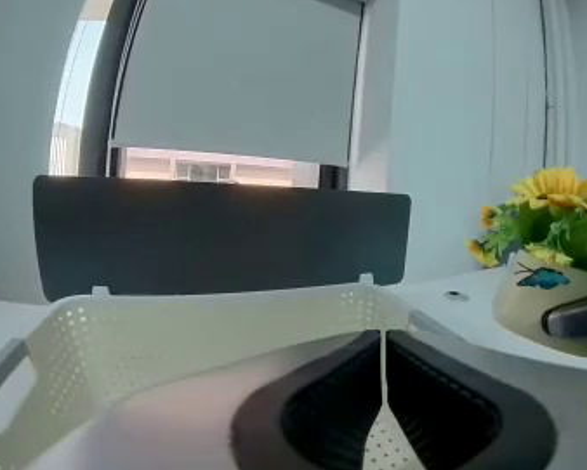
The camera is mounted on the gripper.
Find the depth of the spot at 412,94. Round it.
Roughly 0.62 metres.

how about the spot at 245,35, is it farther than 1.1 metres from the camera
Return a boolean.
false

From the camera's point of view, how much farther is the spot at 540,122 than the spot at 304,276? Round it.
Roughly 0.29 metres farther from the camera.

